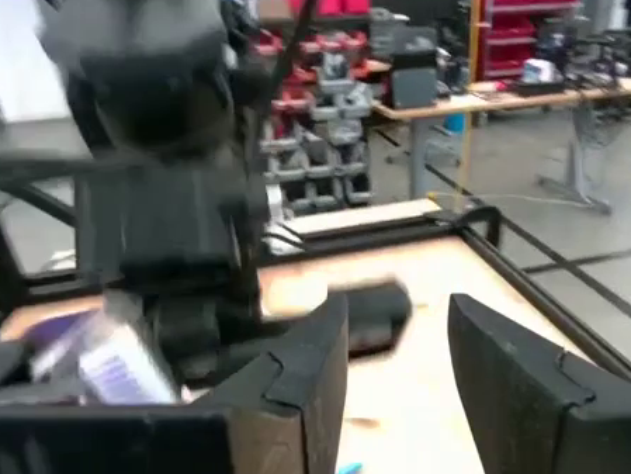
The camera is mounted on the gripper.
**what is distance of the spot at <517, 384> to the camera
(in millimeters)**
68mm

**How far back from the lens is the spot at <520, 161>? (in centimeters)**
378.5cm

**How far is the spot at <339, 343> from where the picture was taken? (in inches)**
3.3in

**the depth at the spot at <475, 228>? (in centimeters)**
79.2cm

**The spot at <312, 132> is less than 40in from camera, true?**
nope

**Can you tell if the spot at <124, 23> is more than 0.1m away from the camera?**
yep

